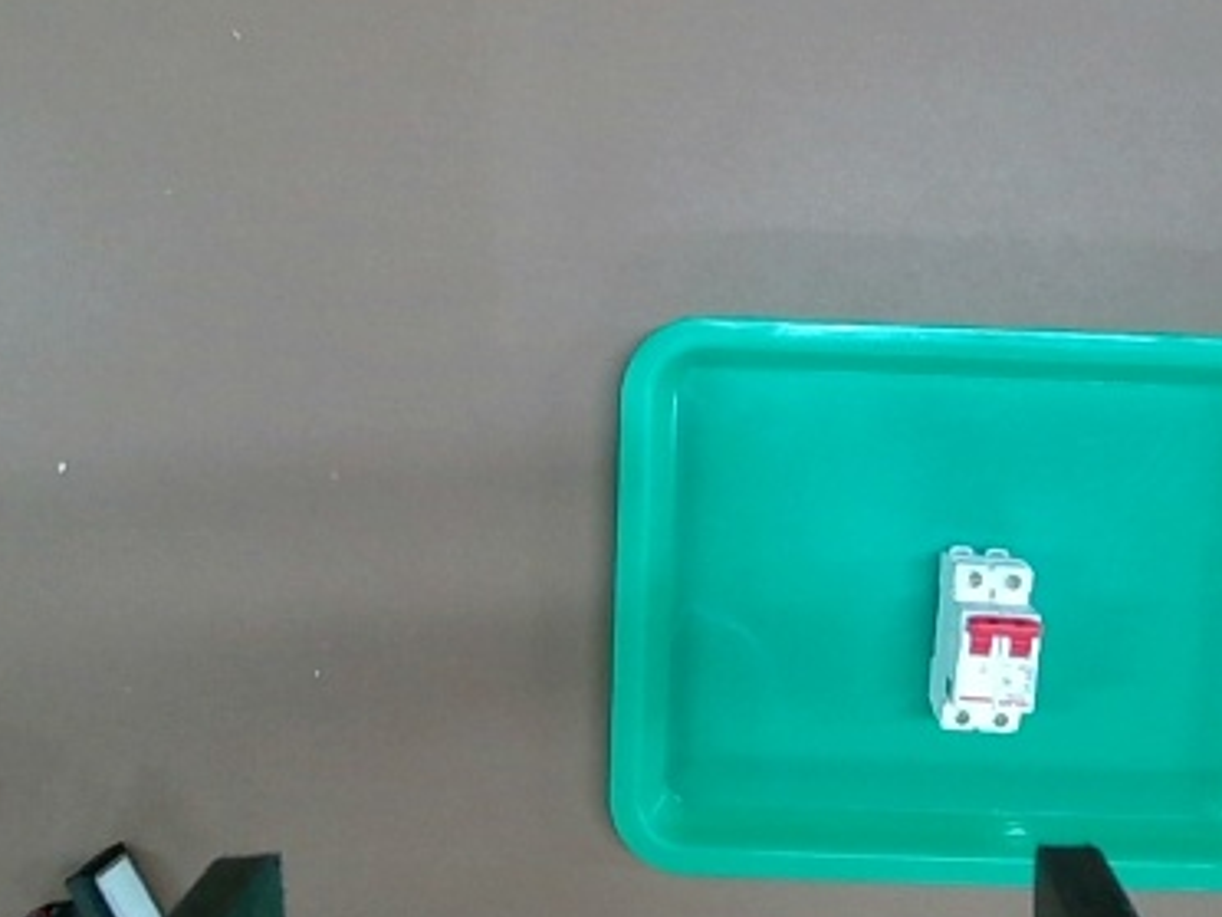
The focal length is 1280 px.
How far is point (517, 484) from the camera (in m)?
0.615
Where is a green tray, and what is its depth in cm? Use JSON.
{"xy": [806, 461], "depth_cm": 61.4}
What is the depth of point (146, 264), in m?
0.606
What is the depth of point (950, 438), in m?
0.613
